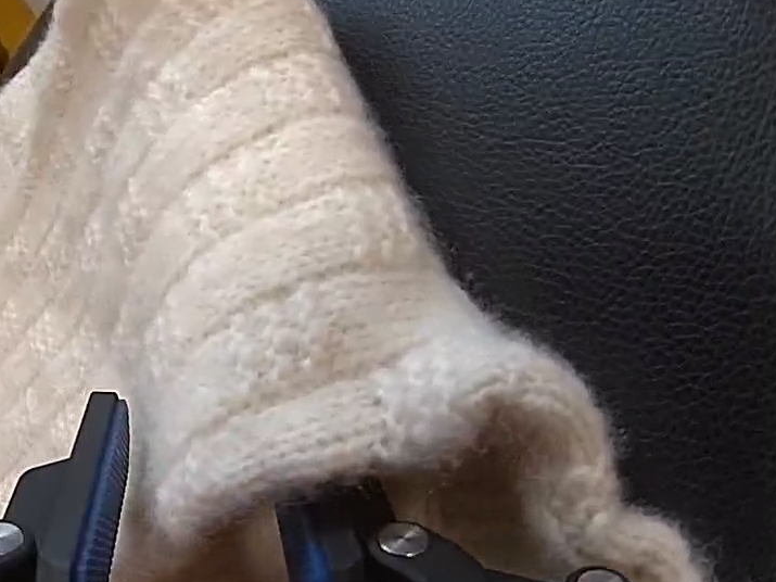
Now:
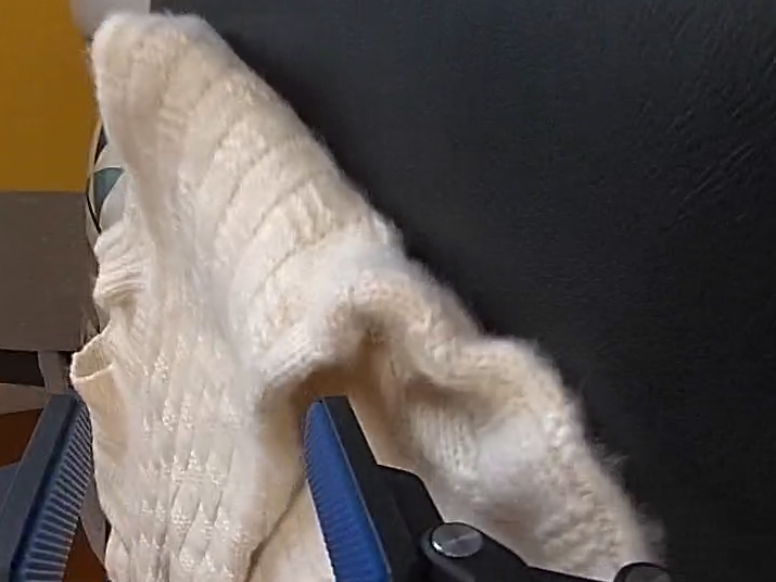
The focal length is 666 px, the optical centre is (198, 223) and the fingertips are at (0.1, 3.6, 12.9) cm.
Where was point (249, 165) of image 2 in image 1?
[308, 111]
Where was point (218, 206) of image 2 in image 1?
[223, 141]
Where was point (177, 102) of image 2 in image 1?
out of view
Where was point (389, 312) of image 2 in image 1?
[561, 428]
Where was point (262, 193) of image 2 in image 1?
[319, 157]
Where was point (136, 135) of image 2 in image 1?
out of view
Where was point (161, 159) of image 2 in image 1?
[140, 40]
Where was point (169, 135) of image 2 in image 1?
[181, 13]
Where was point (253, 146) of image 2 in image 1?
[322, 92]
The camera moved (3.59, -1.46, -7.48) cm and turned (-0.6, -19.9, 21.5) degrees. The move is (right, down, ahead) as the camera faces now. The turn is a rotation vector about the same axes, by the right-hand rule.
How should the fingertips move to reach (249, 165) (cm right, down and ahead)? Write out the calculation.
In image 1: (308, 111)
Lens distortion: small
With the camera's turn undone = (308, 111) rotated by (0.6, 19.9, -21.5) degrees = (506, 8)
Parallax in x = 506 - 249 = 257 px
Pixels from centre = 506 - 198 = 308 px
Depth = (focal length * move right - pixels from centre * move ahead) / parallax = (666 * 3.59 - 308 * (-7.48)) / 257 = (2390.94 - (-2303.84)) / 257 = 4694.78 / 257 = 18.3 cm
Right of the camera = (x - centre x) * depth / focal length = (249 - 198) * 18.3 / 666 = 1.4 cm
Down from the camera = (y - centre y) * depth / focal length = (165 - 223) * 18.3 / 666 = -1.6 cm
From the fingertips = (right, down, depth) - fingertips = (1.4, -1.6, 18.3) - (0.1, 3.6, 12.9) = (1.3, -5.2, 5.4) cm
Between the fingers? no
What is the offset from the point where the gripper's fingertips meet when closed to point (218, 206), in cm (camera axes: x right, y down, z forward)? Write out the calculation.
In image 1: (223, 141)
Lens distortion: small
With the camera's turn undone = (223, 141) rotated by (0.6, 19.9, -21.5) degrees = (425, 79)
Parallax in x = 425 - 218 = 207 px
Pixels from centre = 425 - 198 = 227 px
Depth = (focal length * move right - pixels from centre * move ahead) / parallax = (666 * 3.59 - 227 * (-7.48)) / 207 = (2390.94 - (-1697.96)) / 207 = 4088.9 / 207 = 19.8 cm
Right of the camera = (x - centre x) * depth / focal length = (218 - 198) * 19.8 / 666 = 0.6 cm
Down from the camera = (y - centre y) * depth / focal length = (206 - 223) * 19.8 / 666 = -0.5 cm
From the fingertips = (right, down, depth) - fingertips = (0.6, -0.5, 19.8) - (0.1, 3.6, 12.9) = (0.5, -4.1, 6.9) cm
Between the fingers? no
